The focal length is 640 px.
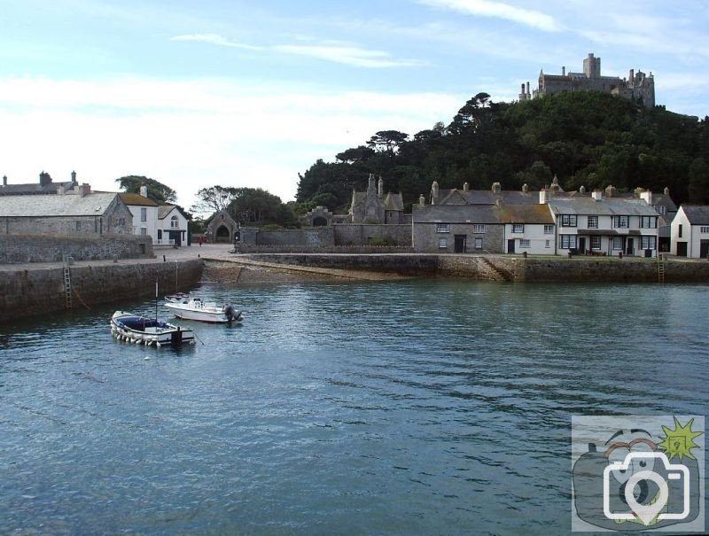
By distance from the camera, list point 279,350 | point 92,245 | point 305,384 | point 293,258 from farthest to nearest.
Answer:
1. point 293,258
2. point 92,245
3. point 279,350
4. point 305,384

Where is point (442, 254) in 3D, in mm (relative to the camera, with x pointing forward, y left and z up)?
(60500, -8308, 1252)

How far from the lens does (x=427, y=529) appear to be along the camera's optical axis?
36.3 ft

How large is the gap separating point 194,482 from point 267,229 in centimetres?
6288

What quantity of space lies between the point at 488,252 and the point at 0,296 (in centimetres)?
4495

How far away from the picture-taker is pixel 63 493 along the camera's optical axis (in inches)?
481

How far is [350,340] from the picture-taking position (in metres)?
26.5

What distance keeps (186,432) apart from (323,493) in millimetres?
4605

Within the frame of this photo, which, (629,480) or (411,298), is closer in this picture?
(629,480)

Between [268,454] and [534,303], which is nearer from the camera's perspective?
[268,454]

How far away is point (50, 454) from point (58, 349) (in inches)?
449

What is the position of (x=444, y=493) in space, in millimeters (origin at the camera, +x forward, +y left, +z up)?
(12359, -1731, -4333)

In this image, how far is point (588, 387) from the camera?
19312 millimetres

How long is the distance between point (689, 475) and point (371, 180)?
225ft

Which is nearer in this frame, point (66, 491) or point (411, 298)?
point (66, 491)

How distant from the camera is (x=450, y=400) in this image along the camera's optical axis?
17.8 m

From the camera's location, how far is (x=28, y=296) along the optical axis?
107ft

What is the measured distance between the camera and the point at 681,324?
30.7 m

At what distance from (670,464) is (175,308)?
2486 cm

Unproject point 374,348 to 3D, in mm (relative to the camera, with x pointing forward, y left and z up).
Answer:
(24891, -773, -3126)

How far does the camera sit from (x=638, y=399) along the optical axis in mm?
18078

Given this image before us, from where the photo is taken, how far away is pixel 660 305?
3800 centimetres

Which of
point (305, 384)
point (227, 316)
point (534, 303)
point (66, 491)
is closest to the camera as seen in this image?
point (66, 491)
